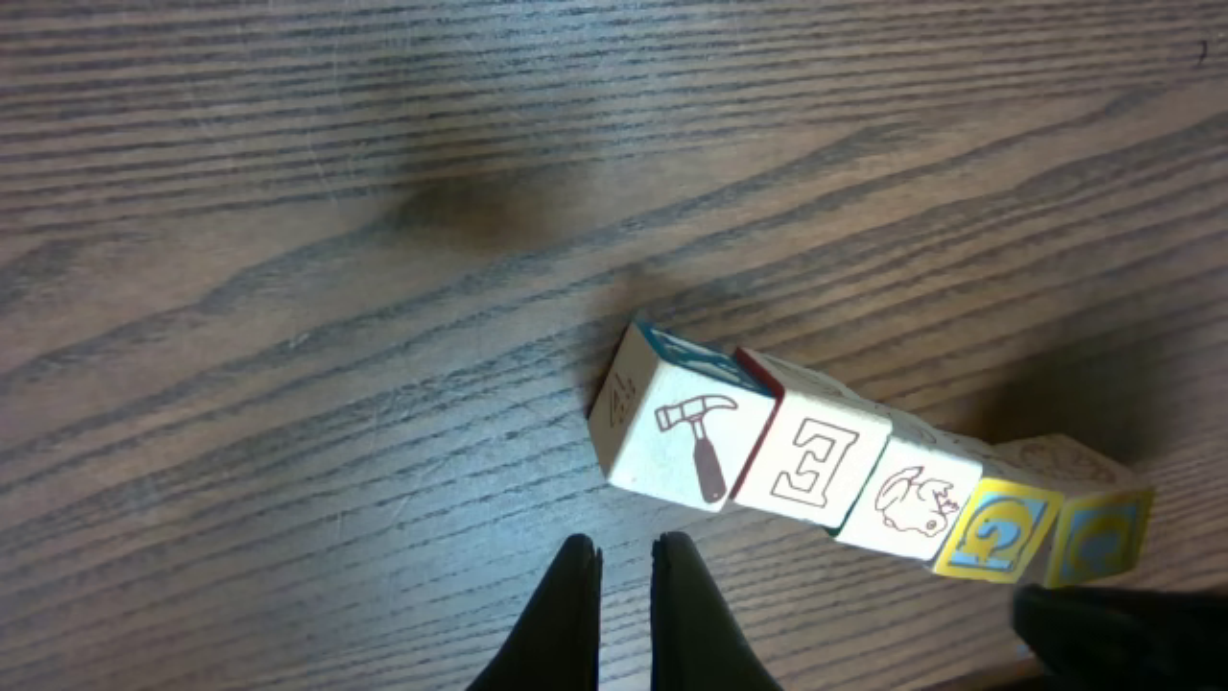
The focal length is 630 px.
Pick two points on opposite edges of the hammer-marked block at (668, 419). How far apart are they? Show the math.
Physical size ≈ 3.7 cm
Opposite edges: (602, 389), (748, 455)
Apparent size = √((748 − 602)² + (455 − 389)²) = 160 px
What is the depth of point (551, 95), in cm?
13.4
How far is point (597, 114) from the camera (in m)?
0.137
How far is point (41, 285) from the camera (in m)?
0.128
